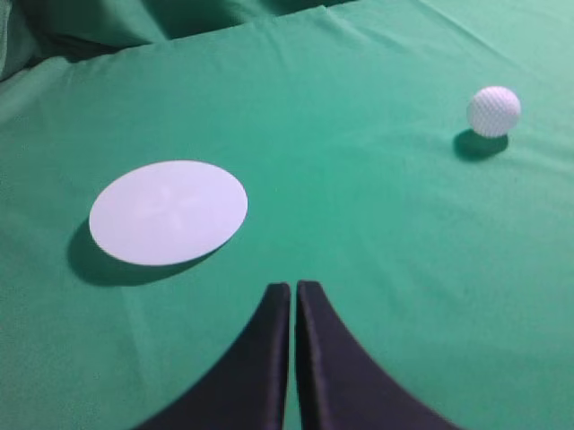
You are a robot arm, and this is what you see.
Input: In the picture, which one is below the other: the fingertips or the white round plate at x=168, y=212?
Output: The fingertips
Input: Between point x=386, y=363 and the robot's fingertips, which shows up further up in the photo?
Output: The robot's fingertips
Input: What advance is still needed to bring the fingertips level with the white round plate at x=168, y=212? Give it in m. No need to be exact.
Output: Roughly 0.21 m
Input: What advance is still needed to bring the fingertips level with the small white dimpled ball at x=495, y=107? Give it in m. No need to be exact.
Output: Roughly 0.24 m
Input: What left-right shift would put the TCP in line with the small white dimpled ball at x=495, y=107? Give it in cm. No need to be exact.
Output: 16 cm right
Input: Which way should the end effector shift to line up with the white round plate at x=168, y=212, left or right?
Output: Left
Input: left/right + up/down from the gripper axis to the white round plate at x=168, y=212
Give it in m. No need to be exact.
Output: 0.09 m left, then 0.06 m down
